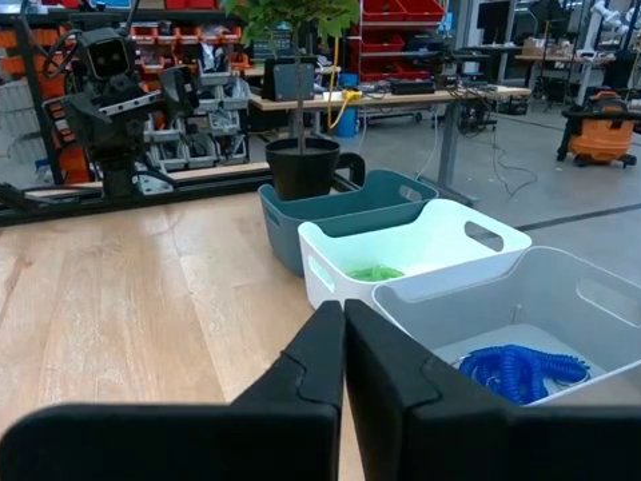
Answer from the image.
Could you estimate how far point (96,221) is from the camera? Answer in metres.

0.653

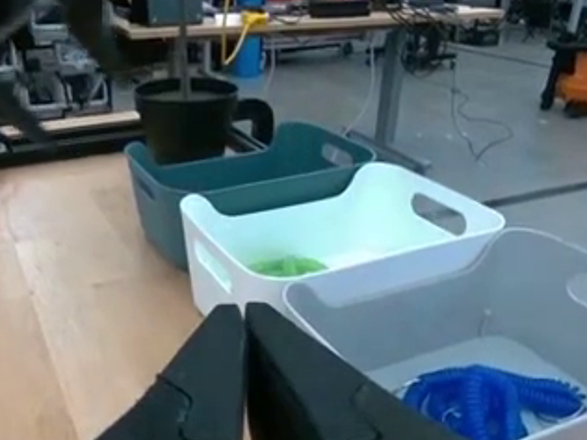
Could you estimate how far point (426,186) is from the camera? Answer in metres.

0.497

